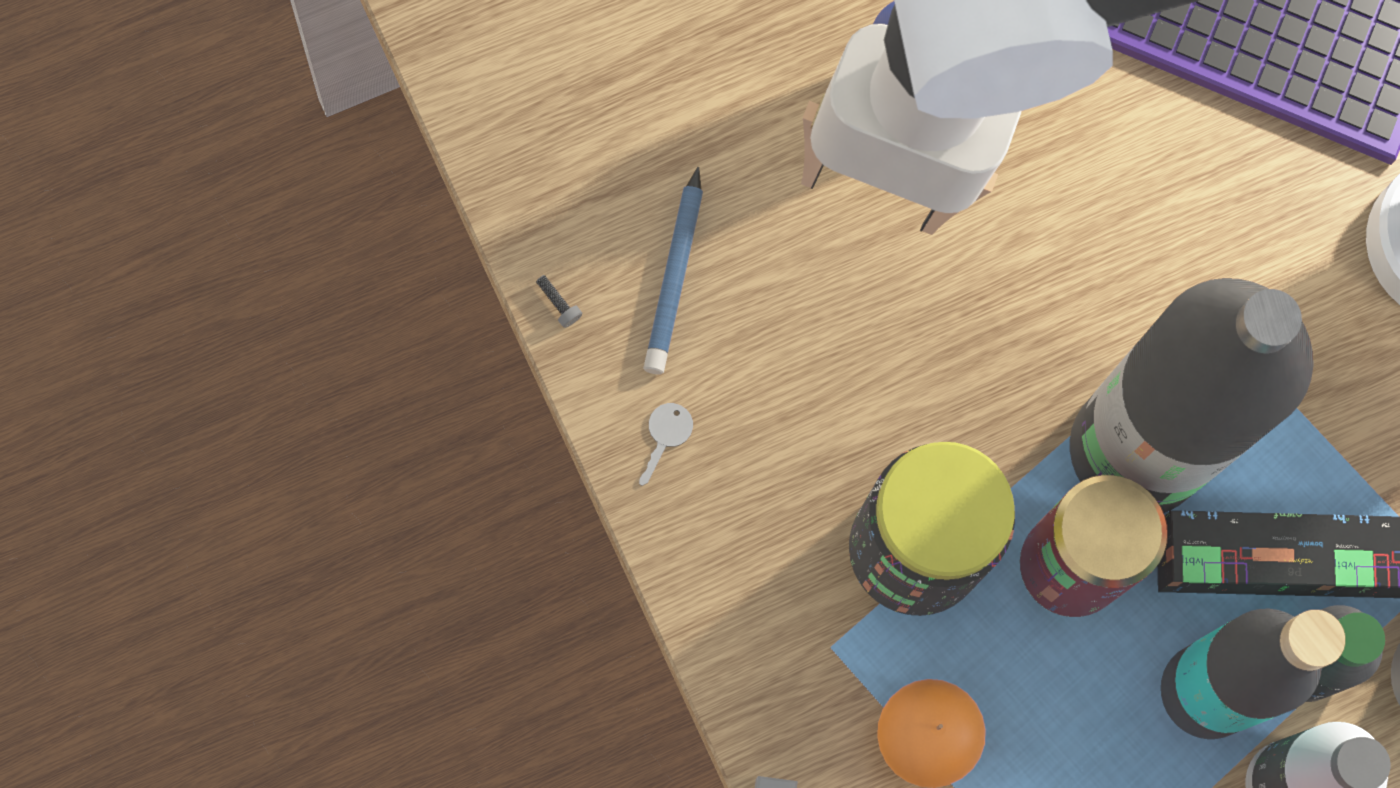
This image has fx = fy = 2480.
<question>Is the marker located at [674, 276] further away from the camera than the spot at pixel [1205, 292]?
1: No
2: Yes</question>
<answer>2</answer>
<question>For the bottle located at [1249, 671] and the spot at pixel [1051, 108], whose distance to the camera is larger?
1: the spot at pixel [1051, 108]
2: the bottle located at [1249, 671]</question>
<answer>1</answer>
<question>How far back from the lens is the spot at pixel [1368, 17]?
1: 10.8 ft
2: 5.3 ft</question>
<answer>2</answer>
